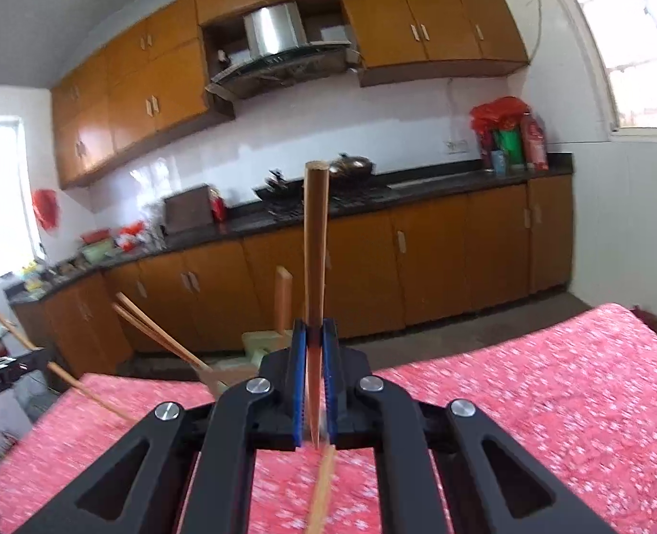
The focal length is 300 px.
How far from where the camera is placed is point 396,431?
0.187 feet

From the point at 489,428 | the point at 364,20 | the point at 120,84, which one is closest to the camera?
the point at 489,428

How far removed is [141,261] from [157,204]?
1.976 ft

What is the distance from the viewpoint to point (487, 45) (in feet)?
3.99

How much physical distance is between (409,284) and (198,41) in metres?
1.92

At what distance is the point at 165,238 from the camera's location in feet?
6.13

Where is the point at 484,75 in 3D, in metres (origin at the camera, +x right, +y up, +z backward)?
(1.129, 1.332, -1.556)

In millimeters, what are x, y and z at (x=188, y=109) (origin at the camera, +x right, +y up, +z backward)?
(-835, 941, -1450)

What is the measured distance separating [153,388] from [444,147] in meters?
2.02

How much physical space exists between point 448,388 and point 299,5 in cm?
208.8

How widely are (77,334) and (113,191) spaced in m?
1.36

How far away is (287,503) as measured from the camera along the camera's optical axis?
25.0 cm

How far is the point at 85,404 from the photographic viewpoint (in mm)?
419

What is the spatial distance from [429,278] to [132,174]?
2.36 metres

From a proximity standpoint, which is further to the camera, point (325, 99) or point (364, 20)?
point (325, 99)

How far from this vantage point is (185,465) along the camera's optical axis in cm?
5.2

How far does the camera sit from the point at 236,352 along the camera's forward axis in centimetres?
172.8

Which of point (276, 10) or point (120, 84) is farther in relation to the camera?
point (120, 84)

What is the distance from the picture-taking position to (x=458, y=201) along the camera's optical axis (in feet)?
4.41

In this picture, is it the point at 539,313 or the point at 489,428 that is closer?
the point at 489,428

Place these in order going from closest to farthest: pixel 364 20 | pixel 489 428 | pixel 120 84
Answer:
pixel 489 428
pixel 364 20
pixel 120 84

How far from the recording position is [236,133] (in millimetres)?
1843

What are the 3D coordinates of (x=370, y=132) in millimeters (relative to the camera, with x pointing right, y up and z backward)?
(282, 879, -1793)
